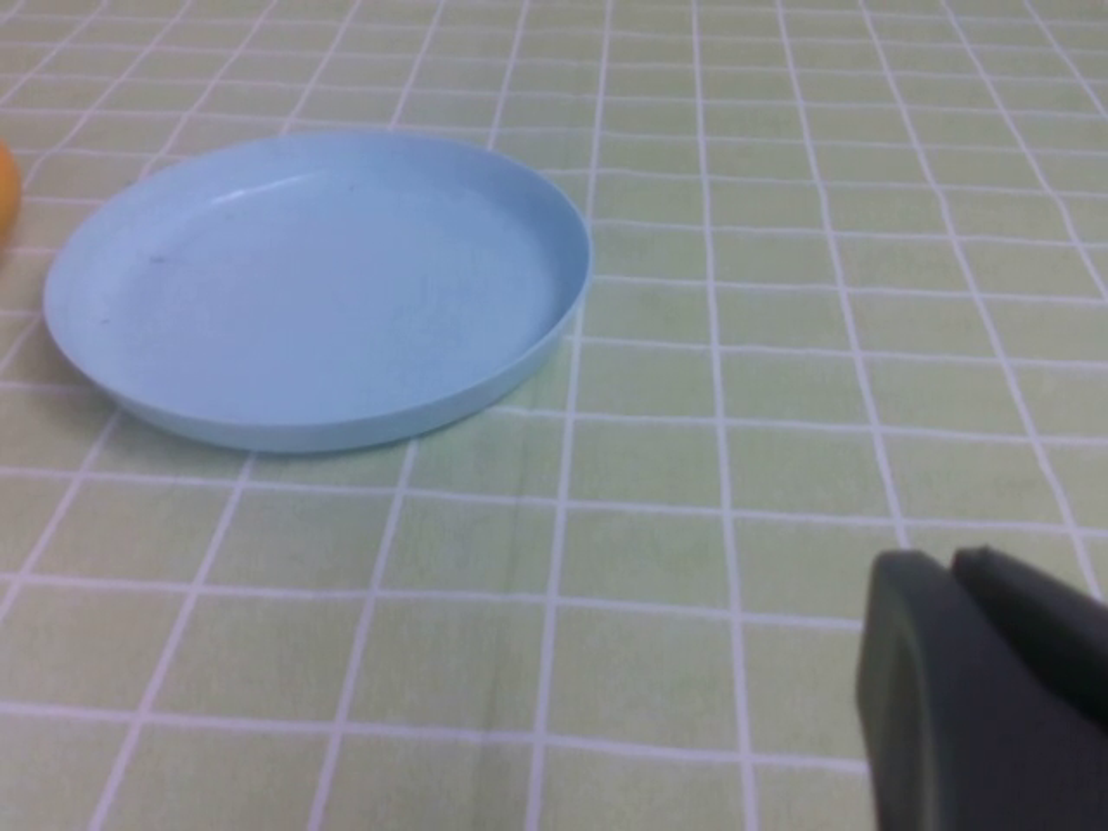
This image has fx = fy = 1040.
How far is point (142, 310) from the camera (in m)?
0.363
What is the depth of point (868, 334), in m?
0.367
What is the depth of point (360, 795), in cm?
23.7
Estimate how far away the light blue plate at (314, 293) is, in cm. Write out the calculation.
True size: about 17.9 cm
Edges: (45, 291), (584, 291)
Apparent size = 584 - 45 = 539 px
Distance = focal length * true size / apparent size = 1040 * 17.9 / 539 = 34.5 cm
